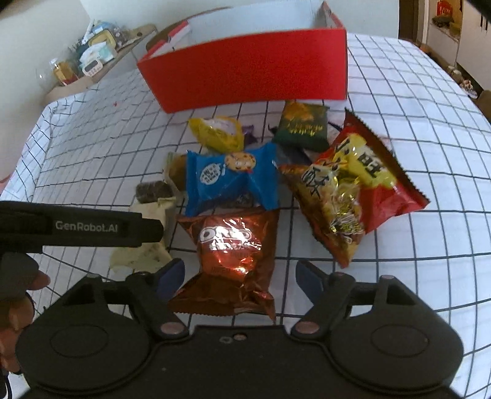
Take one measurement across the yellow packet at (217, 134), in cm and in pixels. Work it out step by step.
Actual size ~ 5.2 cm
Endpoints: (195, 136), (243, 133)
Size in pixels = sqrt((243 - 195)**2 + (136 - 133)**2) = 48 px
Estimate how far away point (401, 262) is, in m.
0.155
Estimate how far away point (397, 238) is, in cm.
16.5
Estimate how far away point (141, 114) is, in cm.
37.3
